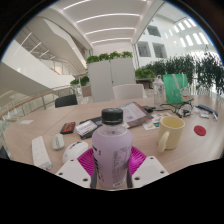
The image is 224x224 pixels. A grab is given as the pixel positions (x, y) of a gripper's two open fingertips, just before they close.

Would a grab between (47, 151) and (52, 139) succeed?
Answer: No

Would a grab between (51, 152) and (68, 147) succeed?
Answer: No

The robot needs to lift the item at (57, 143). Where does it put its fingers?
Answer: [[51, 145], [67, 141]]

